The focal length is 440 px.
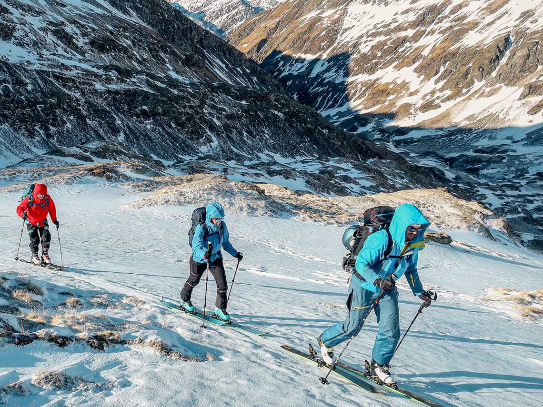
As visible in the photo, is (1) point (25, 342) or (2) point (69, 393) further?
(1) point (25, 342)

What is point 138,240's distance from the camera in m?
16.8

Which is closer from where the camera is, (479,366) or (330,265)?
(479,366)

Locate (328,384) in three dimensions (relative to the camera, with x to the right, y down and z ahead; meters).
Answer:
(0.72, 2.43, 6.34)

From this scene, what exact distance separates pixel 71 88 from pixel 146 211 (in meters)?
47.4

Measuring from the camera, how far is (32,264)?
10941mm

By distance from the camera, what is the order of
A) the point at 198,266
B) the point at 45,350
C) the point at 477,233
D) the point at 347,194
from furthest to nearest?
the point at 347,194, the point at 477,233, the point at 198,266, the point at 45,350

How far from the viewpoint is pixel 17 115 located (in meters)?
52.7

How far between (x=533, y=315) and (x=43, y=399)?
44.3 ft

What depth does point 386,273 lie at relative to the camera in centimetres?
649

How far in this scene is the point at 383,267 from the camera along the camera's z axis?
6.49 metres

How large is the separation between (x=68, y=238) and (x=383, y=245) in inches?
514

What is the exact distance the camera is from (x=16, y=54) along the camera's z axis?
5989 cm

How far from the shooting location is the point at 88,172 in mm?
30881

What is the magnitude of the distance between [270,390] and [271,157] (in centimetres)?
7450

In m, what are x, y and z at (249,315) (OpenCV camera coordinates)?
(-0.50, 2.29, 9.29)

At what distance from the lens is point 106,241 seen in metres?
15.9

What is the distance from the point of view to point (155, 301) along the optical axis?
8.83 metres

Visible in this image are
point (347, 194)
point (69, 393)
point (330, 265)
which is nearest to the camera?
point (69, 393)

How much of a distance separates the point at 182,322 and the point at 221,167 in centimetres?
5163

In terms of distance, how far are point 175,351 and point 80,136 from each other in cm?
5811

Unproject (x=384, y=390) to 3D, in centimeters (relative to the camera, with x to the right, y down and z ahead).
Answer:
(145, 249, 645)

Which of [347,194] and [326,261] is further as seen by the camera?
[347,194]
